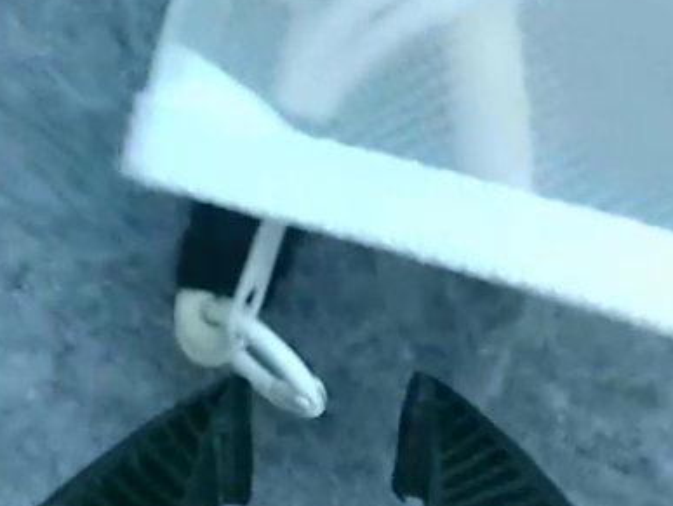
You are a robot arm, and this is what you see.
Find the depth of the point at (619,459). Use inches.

Approximately 5.2 in

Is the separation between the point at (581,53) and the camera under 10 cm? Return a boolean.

False

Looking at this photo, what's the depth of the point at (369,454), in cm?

Approximately 13.6 cm

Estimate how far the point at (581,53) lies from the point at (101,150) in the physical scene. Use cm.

Approximately 8.4 cm

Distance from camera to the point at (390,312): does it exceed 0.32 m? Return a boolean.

False

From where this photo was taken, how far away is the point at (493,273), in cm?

Approximately 13.1 cm

